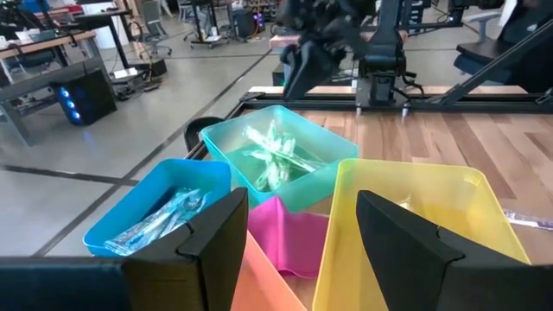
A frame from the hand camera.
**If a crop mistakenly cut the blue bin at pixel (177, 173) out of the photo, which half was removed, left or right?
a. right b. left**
b

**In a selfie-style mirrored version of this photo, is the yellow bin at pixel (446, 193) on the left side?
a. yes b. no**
a

